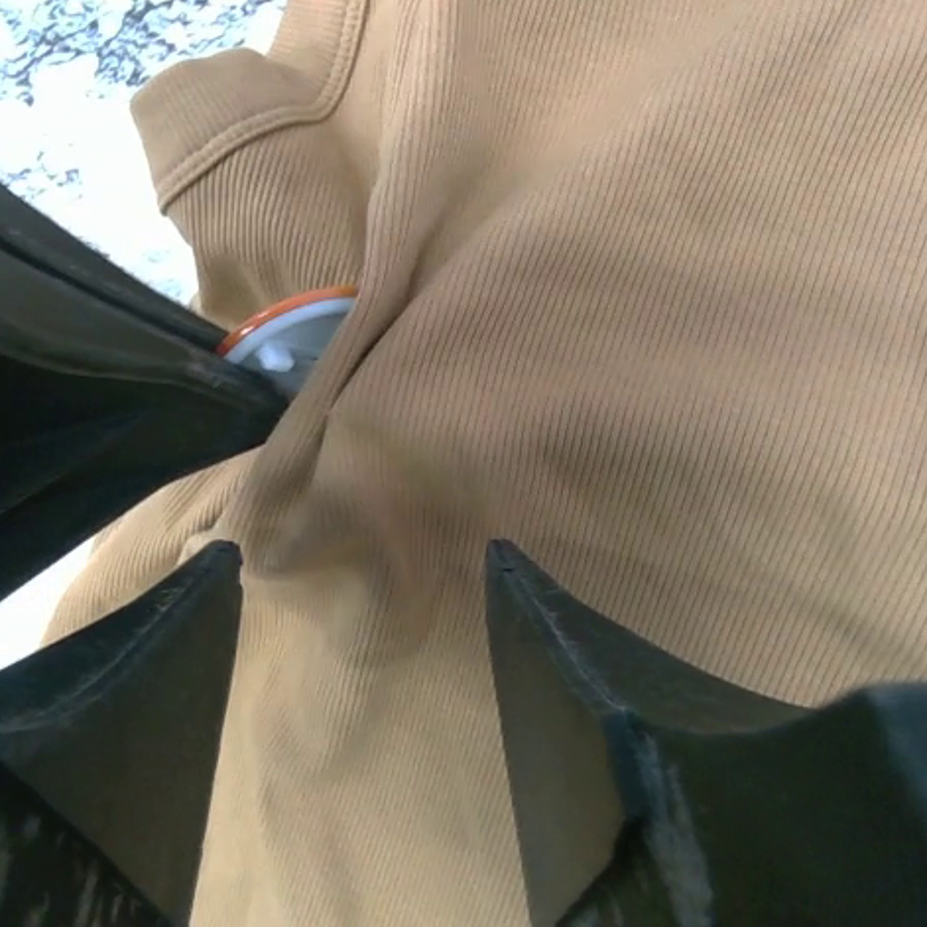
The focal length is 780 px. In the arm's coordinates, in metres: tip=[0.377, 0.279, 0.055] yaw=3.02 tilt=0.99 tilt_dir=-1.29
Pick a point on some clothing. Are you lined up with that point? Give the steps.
Clothing: pixel (672, 239)
Spot straight below the gripper: (414, 550)
Gap right in the image ≈ 0.053 m
Gap up in the image ≈ 0.060 m
Image right, in the arm's axes = (cos(yaw), sin(yaw)) = (cos(3.02), sin(3.02)) = (-0.993, 0.121)
Image up, in the arm's axes = (-sin(yaw), cos(yaw)) = (-0.121, -0.993)
Move = gap right × image right + gap up × image up = 0.053 × (-0.993, 0.121) + 0.060 × (-0.121, -0.993) = (-0.060, -0.053) m
New position = tip + move = (0.377, 0.279) + (-0.060, -0.053) = (0.317, 0.226) m
Length of the move = √((-0.060)² + (-0.053)²) = 0.080 m
Lined up (within 0.02 m)? 0.080 ≥ 0.02, so no
